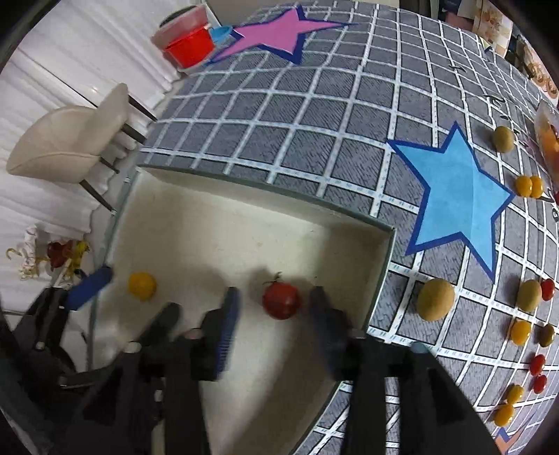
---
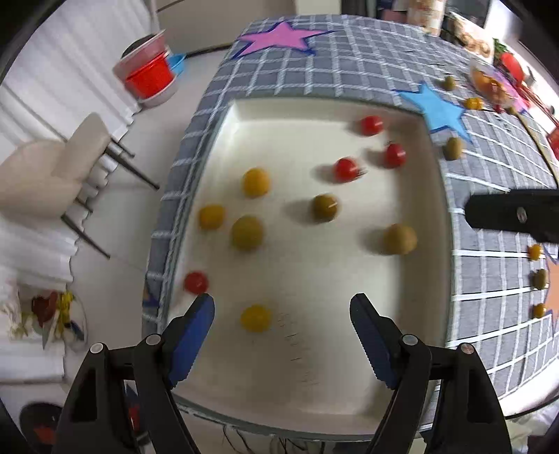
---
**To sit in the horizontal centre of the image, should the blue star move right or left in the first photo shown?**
left

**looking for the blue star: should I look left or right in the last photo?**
right

